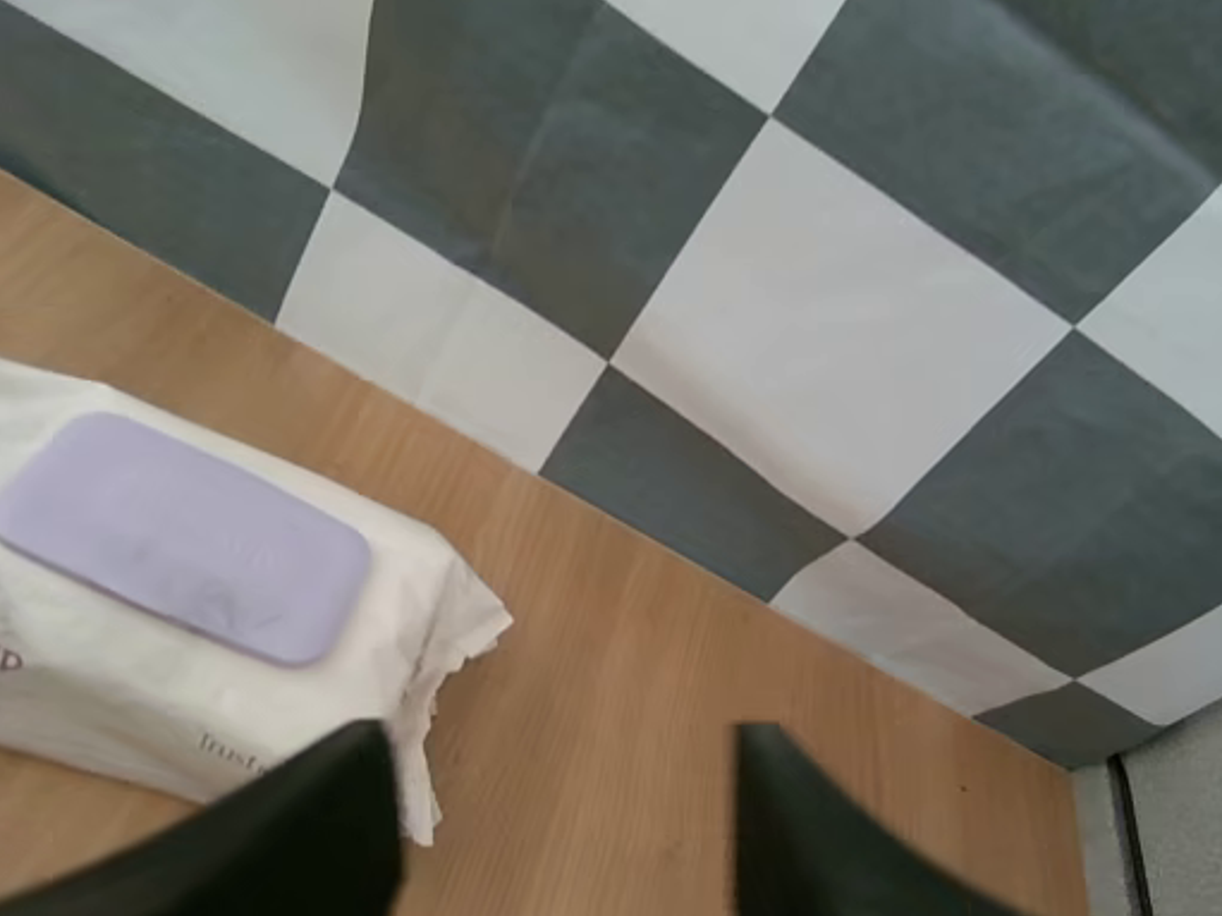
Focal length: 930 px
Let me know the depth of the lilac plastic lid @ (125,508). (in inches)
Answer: Approximately 11.8in.
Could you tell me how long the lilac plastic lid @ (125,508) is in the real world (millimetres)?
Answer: It comes to about 110mm.
